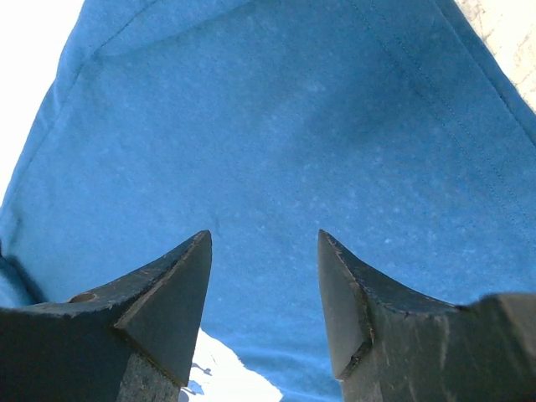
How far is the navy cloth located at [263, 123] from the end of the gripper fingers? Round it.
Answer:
around 7 centimeters
